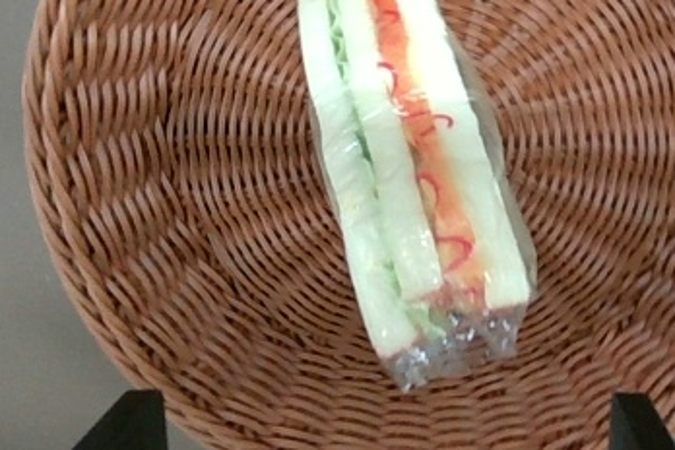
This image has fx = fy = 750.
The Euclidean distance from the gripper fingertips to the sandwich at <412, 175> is 2.9 in.
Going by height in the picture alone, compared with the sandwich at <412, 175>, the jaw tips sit lower.
